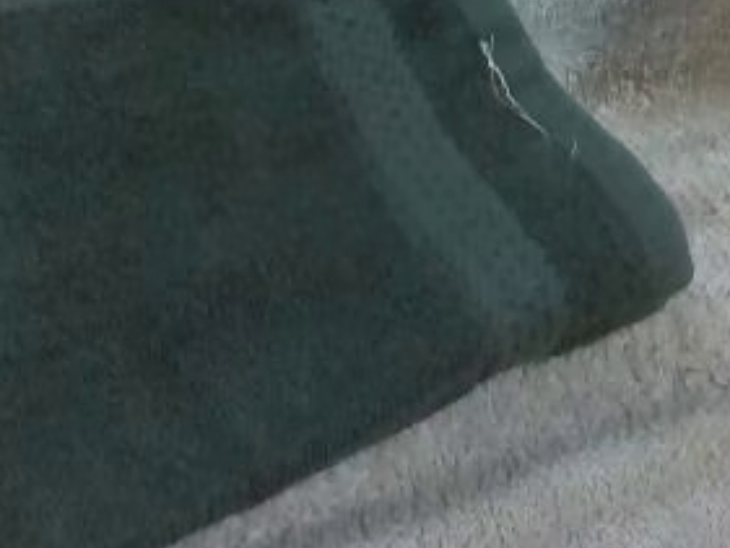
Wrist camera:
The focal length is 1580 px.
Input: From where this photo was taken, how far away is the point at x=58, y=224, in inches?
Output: 13.9 inches
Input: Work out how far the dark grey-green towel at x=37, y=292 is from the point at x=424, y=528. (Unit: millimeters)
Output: 109 millimeters
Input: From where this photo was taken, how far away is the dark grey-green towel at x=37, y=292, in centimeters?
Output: 34.5 centimeters
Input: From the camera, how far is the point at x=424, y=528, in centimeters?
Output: 38.5 centimeters
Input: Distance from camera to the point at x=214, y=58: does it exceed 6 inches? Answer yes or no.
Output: Yes
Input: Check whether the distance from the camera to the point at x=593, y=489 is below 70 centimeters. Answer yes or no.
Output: Yes
